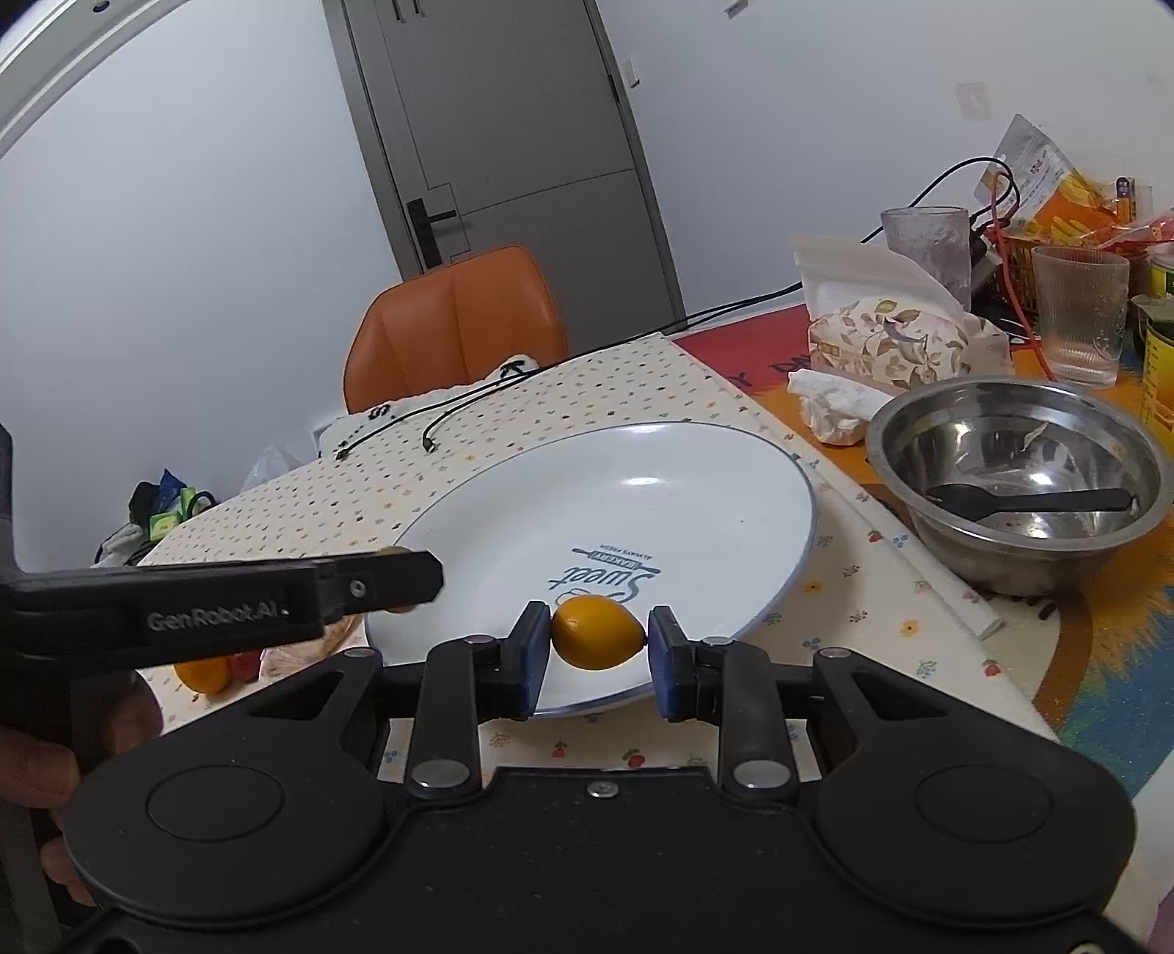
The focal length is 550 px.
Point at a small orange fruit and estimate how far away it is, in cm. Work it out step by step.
Location: (593, 630)
Edges: (598, 595), (598, 669)
Apparent size = 669 - 595 = 74 px
Actual size ≈ 1.9 cm
Distance = focal length · actual size / apparent size = 550 · 1.9 / 74 = 14.1 cm
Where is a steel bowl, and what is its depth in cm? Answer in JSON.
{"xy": [1004, 435], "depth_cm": 21.8}
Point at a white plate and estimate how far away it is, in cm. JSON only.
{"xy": [690, 518], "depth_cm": 27.3}
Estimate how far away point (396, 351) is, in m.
1.002
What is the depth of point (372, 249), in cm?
154.5
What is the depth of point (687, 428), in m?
0.299
